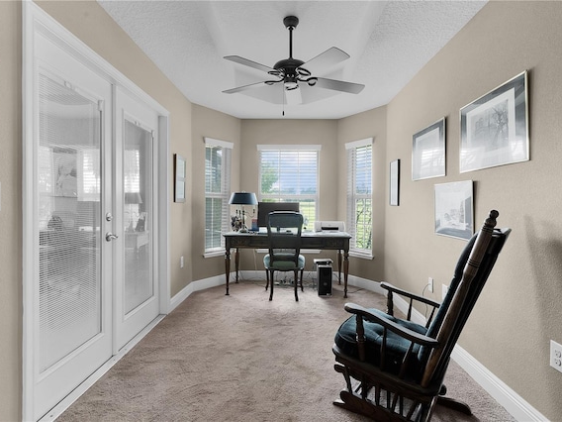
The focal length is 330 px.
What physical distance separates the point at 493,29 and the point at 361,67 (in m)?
1.26

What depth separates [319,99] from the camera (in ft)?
13.4

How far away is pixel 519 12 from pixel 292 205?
3308 millimetres

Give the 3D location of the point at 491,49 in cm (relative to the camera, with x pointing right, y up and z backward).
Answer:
(136, 105, -208)

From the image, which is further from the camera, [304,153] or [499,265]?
[304,153]

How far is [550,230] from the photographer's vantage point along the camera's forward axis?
161 cm

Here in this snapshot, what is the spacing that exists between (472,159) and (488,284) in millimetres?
862

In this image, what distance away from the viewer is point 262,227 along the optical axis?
475 cm

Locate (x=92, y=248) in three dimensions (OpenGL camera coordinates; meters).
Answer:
(-1.28, -0.25, -2.24)

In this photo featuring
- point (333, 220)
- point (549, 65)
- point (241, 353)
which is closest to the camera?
point (549, 65)

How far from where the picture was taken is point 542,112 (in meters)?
1.66

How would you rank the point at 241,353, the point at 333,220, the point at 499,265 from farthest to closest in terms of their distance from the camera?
the point at 333,220
the point at 241,353
the point at 499,265

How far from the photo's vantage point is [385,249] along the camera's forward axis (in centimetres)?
432

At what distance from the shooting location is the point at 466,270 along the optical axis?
1.46 meters

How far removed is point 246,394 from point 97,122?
205 cm

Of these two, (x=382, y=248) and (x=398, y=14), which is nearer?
(x=398, y=14)

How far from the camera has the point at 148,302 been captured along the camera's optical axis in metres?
3.18

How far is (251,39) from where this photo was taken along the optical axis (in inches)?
106

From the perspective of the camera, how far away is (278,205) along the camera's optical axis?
4708mm

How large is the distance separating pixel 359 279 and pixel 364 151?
1.88 meters

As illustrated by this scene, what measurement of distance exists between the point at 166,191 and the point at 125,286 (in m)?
1.11

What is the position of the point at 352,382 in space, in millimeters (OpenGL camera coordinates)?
(471, -1123, -2122)

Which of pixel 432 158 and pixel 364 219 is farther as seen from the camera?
pixel 364 219
